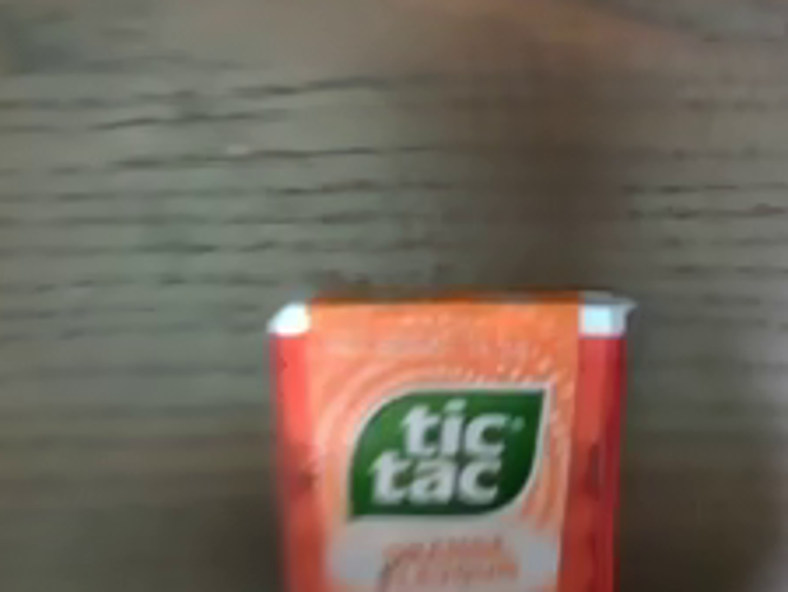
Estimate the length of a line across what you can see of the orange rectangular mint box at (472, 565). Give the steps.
Actual size ≈ 3.6 cm
Edges: (287, 571), (609, 562)
Size in the image = sqrt((609 - 287)^2 + (571 - 562)^2) = 322 px
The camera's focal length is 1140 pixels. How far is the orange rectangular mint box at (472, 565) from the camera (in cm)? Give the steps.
Distance from the camera = focal length * actual size / size in the image = 1140 * 3.6 / 322 = 12.7 cm
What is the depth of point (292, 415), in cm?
12.2
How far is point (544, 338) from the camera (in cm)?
12.1
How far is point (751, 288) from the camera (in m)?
0.138
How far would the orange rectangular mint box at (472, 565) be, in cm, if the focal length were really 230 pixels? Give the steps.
Distance from the camera = focal length * actual size / size in the image = 230 * 3.6 / 322 = 2.6 cm
